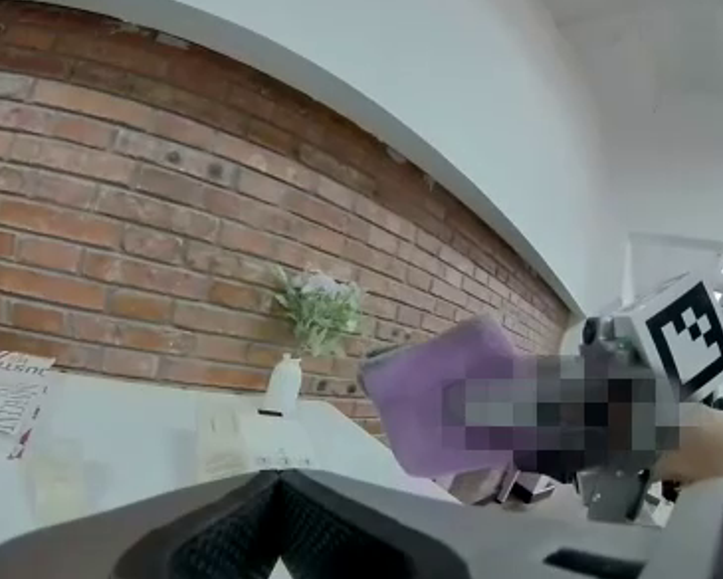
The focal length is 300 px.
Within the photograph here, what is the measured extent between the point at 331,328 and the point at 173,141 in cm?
48.2

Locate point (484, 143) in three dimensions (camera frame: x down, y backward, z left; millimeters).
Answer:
(-431, -885, -379)

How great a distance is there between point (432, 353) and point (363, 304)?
1.948ft

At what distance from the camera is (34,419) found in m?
0.21

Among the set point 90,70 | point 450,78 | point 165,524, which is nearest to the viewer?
point 165,524

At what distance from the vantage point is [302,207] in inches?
26.22

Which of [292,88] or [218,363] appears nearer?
[218,363]

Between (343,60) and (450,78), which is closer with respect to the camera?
(343,60)

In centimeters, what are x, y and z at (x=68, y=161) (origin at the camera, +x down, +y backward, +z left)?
(-24.9, -34.6, 48.5)

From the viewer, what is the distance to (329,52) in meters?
0.52

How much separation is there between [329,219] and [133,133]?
46.0 centimetres

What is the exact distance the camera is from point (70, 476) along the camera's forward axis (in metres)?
0.15

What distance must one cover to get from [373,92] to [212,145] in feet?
1.15

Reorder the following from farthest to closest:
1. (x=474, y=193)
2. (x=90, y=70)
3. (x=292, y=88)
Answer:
(x=474, y=193) → (x=292, y=88) → (x=90, y=70)

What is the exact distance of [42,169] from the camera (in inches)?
12.41

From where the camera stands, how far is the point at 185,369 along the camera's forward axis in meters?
0.52

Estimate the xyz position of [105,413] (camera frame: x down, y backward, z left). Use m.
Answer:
(0.183, -0.313, 0.372)

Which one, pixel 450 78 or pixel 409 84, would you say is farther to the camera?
pixel 450 78

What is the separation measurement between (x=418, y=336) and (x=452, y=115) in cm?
64.3

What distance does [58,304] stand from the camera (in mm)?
349

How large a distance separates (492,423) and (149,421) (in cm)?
45.1

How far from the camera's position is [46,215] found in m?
0.33

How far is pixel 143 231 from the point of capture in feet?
1.47
